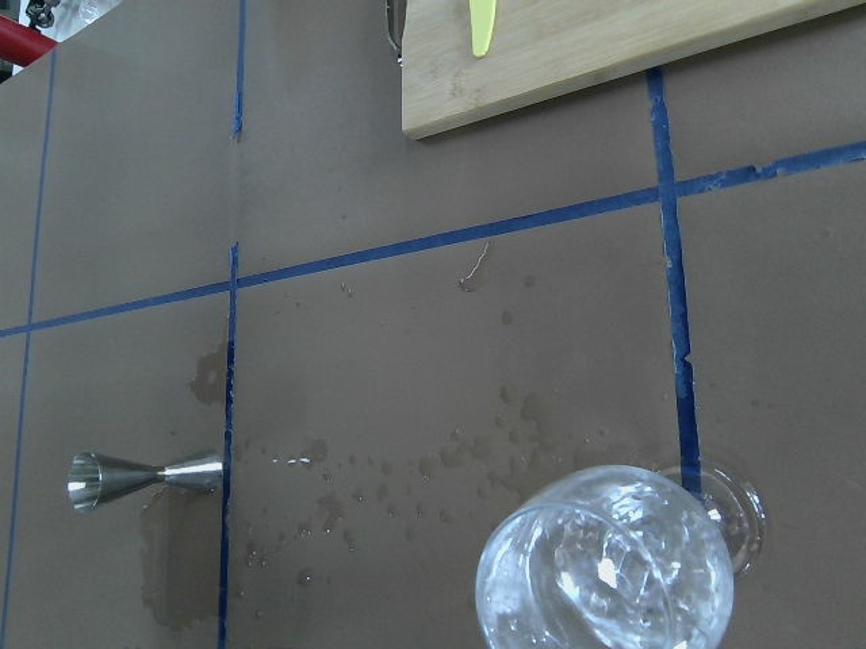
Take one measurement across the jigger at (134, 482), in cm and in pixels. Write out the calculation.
Actual size ≈ 12.4 cm
Edge pixels: (68, 482), (219, 482)
Size in the image = 219 - 68 = 151 px
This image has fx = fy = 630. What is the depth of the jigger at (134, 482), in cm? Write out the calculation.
Distance = focal length × actual size / size in the image = 630 × 12.4 / 151 = 51.7 cm
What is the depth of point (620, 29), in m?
0.398
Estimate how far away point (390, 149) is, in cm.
51.3
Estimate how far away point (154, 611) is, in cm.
60.2
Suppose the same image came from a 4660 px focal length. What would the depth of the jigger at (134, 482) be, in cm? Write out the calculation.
Distance = focal length × actual size / size in the image = 4660 × 12.4 / 151 = 382.7 cm
